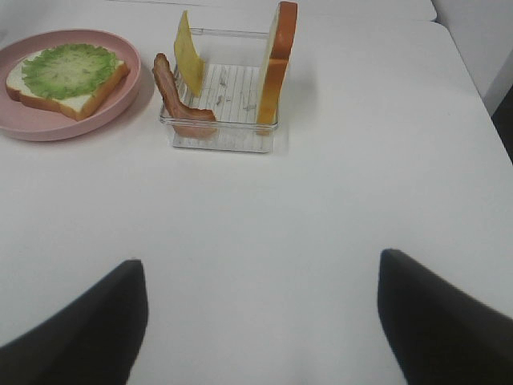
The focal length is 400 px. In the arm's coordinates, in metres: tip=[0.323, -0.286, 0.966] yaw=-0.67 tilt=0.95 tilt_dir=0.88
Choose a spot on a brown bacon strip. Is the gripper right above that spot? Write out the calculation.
Brown bacon strip: at (163, 74)
Going straight down, the gripper lands at: (240, 384)
Offset right in the image ≈ -0.089 m
Offset up in the image ≈ 0.297 m
Image right, in the arm's axes = (cos(yaw), sin(yaw)) = (cos(-0.67), sin(-0.67)) = (0.784, -0.621)
Image up, in the arm's axes = (-sin(yaw), cos(yaw)) = (0.621, 0.784)
Move = offset right · image right + offset up · image up = -0.089 · (0.784, -0.621) + 0.297 · (0.621, 0.784) = (0.115, 0.288) m
Target = tip + move = (0.323, -0.286) + (0.115, 0.288) = (0.438, 0.002) m
Length of the move = √(0.115² + 0.288²) = 0.310 m
Lined up (within 0.02 m)? 0.310 ≥ 0.02, so no
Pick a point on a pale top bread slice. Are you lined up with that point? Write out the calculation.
Pale top bread slice: at (77, 107)
Going straight down, the gripper lands at: (240, 384)
Offset right in the image ≈ -0.196 m
Offset up in the image ≈ 0.296 m
Image right, in the arm's axes = (cos(yaw), sin(yaw)) = (cos(-0.67), sin(-0.67)) = (0.784, -0.621)
Image up, in the arm's axes = (-sin(yaw), cos(yaw)) = (0.621, 0.784)
Move = offset right · image right + offset up · image up = -0.196 · (0.784, -0.621) + 0.296 · (0.621, 0.784) = (0.030, 0.354) m
Target = tip + move = (0.323, -0.286) + (0.030, 0.354) = (0.353, 0.068) m
Length of the move = √(0.030² + 0.354²) = 0.355 m
Lined up (within 0.02 m)? 0.355 ≥ 0.02, so no
